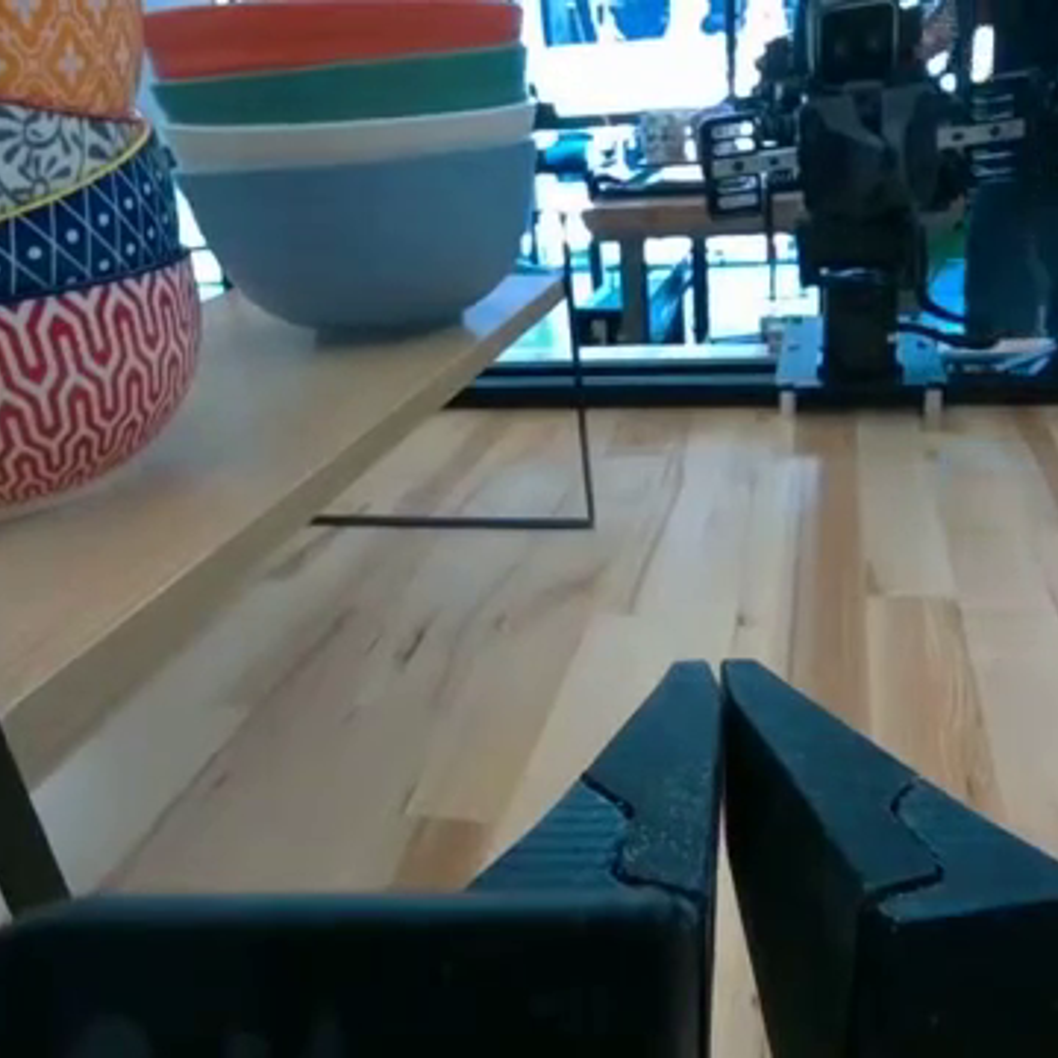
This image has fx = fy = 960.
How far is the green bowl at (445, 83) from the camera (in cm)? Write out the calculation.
Actual span: about 13.5 cm
Edge pixels: (168, 111), (525, 74)
Apparent span = sqrt((525 - 168)^2 + (111 - 74)^2) = 359 px
Distance from the camera = focal length * actual span / apparent span = 960 * 13.5 / 359 = 36.1 cm
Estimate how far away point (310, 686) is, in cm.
43.6
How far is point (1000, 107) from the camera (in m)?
0.55
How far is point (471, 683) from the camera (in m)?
0.43
